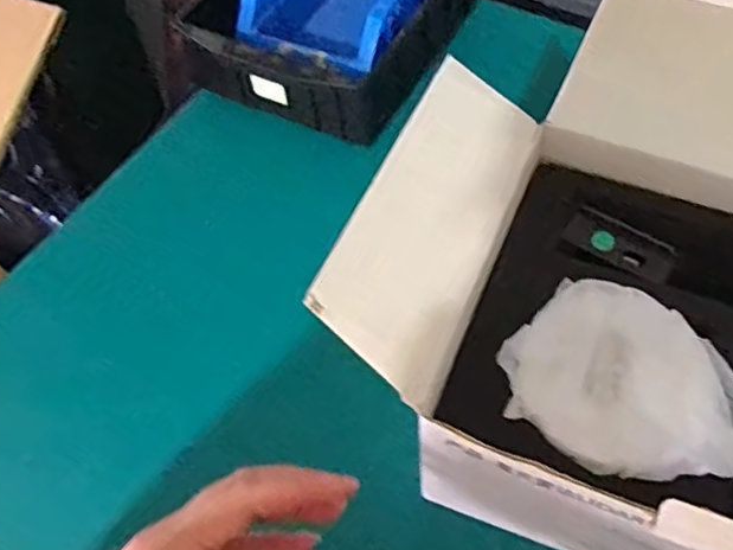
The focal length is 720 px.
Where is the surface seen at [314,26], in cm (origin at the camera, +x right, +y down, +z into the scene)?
(-4.7, -24.6, 71.7)

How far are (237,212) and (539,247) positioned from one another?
290 mm

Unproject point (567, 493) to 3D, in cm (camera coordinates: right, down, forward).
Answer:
(9.4, 10.1, 32.5)

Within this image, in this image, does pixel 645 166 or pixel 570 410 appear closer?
pixel 570 410

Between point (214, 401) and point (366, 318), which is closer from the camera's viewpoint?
point (366, 318)

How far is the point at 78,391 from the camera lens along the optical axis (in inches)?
23.52

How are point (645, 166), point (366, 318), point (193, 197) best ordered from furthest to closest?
point (193, 197)
point (645, 166)
point (366, 318)

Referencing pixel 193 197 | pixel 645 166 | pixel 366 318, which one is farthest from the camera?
pixel 193 197

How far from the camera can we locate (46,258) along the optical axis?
555mm

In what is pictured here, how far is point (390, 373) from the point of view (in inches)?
13.26

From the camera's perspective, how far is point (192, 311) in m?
0.64

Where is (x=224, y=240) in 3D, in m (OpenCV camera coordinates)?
(-0.115, -0.031, 0.642)

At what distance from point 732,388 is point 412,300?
0.17 m

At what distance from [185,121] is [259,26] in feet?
0.36

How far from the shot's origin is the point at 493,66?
25.98 inches

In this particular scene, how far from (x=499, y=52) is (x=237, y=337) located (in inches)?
13.96

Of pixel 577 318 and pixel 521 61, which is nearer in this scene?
pixel 577 318

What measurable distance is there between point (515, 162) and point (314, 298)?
15.7 centimetres

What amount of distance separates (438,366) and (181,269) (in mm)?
338

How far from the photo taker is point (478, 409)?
450mm

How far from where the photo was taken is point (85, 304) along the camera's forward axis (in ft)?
1.93

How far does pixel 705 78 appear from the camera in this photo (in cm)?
48.2

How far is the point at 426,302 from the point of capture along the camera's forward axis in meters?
0.35
